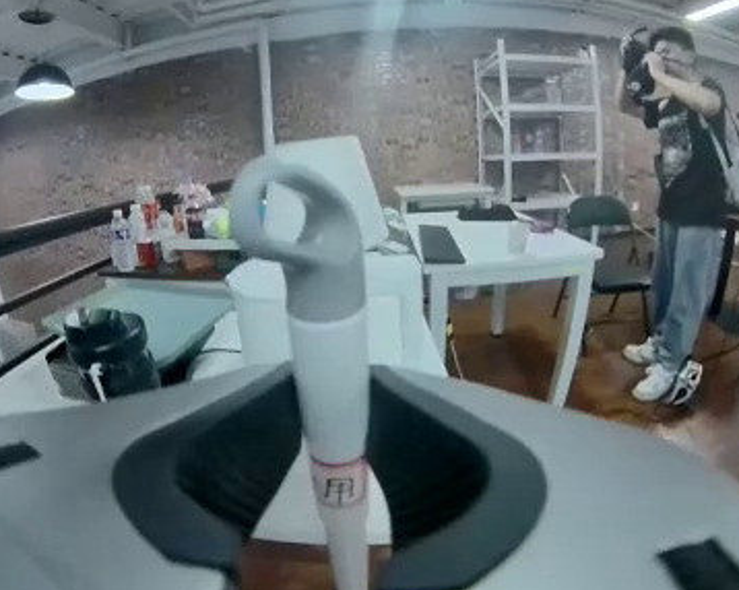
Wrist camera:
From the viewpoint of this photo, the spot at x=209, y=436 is 0.2 ft away.
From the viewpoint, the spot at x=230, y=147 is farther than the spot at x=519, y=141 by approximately 1.3 ft.
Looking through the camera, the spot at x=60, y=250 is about 10.0 ft away.
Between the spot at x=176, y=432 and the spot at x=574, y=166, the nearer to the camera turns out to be the spot at x=176, y=432.
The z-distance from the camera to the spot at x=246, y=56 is 7.7 ft.
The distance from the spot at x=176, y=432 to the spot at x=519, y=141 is 9.6 ft.
